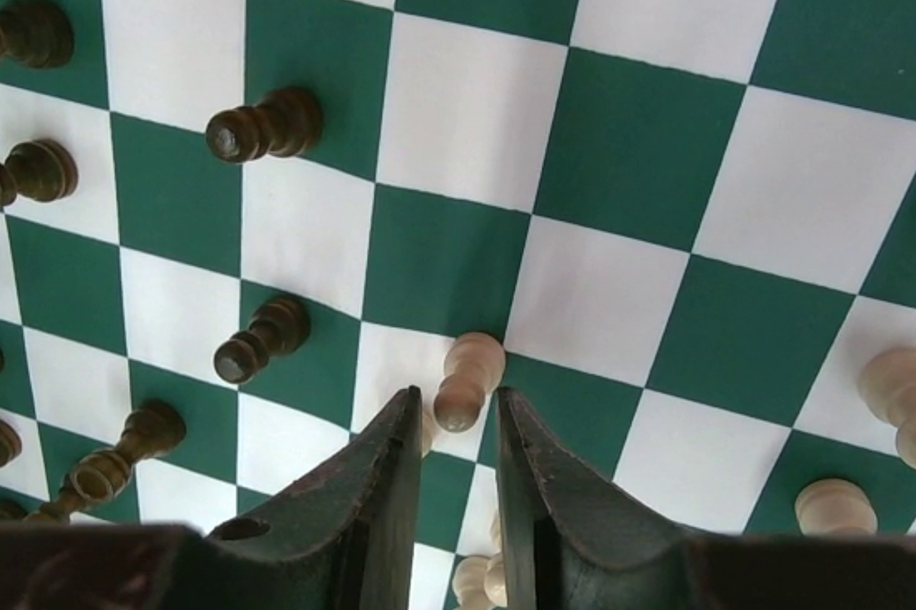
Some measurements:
Relative to the dark brown pawn seen at (x=37, y=173), which way, right or left in the camera view, is the gripper's sideways misalignment?
right
Which direction, left or right, do you sweep the dark brown pawn seen at (x=37, y=173) to get it farther from the gripper, as the camera sees it?
left
